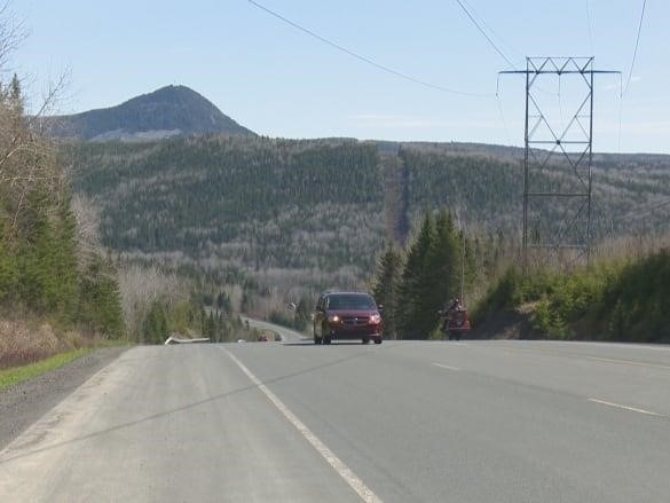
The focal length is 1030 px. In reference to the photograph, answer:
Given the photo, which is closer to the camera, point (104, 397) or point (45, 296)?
point (104, 397)

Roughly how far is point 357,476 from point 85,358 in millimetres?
23949

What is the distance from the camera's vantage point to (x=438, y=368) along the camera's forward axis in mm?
23049

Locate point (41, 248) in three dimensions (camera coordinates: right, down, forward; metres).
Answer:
(-16.79, -0.20, 58.72)

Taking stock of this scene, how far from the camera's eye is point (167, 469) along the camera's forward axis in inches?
418

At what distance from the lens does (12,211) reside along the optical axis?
5634 cm

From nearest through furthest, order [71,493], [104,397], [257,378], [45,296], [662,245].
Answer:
[71,493] → [104,397] → [257,378] → [662,245] → [45,296]

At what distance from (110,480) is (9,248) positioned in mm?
45178

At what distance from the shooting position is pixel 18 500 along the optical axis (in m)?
9.07

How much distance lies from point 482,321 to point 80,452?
55.0 m

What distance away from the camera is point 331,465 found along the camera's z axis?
35.0 ft

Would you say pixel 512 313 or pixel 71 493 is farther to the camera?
pixel 512 313

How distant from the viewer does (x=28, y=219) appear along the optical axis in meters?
58.1

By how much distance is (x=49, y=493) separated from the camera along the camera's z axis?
9356 mm

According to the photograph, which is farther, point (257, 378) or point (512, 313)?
point (512, 313)

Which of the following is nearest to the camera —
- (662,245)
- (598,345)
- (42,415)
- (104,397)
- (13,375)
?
(42,415)

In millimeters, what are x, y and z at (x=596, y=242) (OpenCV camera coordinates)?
(16992, -596, 67000)

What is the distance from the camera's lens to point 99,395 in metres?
18.5

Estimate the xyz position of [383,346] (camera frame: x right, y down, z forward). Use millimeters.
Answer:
(1646, 3252, 35169)

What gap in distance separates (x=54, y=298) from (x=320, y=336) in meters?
27.9

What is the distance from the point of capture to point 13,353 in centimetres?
3598

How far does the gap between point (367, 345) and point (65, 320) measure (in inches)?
1411

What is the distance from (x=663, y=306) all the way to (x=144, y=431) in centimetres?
3370
